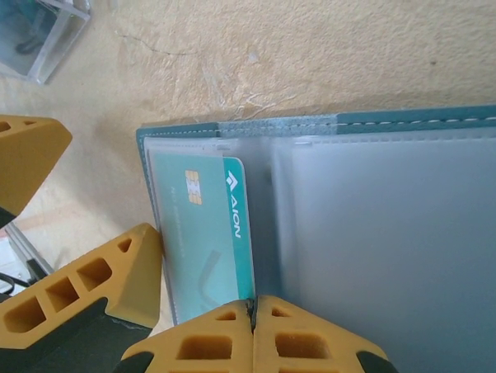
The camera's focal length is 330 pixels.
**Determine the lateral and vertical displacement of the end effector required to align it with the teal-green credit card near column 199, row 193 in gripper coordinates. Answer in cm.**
left by 1.8cm, then up by 2.6cm

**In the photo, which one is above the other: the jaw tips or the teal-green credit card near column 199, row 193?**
the teal-green credit card near column 199, row 193

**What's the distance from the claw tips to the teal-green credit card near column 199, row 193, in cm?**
approximately 4.1cm

